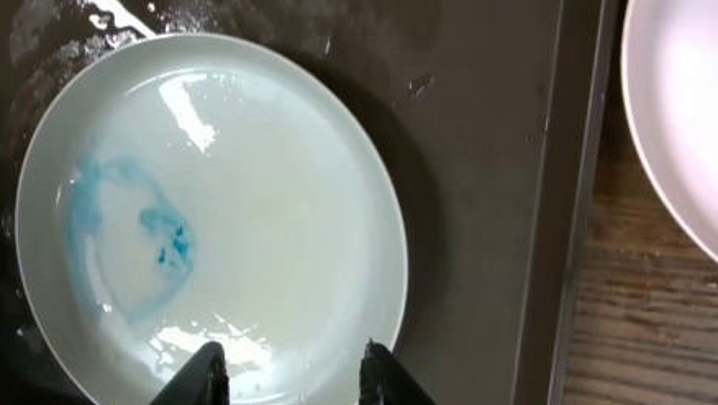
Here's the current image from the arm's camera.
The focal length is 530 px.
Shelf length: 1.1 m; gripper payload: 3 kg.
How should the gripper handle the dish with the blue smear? Grip it firmly by the rim and keep it level, since it looks wet and may be slippery.
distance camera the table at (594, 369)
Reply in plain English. The camera is 8.6 inches from the table at (594, 369).
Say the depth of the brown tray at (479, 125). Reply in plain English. The camera is 8.3 inches from the brown tray at (479, 125).
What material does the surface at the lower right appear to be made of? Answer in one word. Wood
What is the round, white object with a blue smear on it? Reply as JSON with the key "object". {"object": "plate"}
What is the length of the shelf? 1.1 m
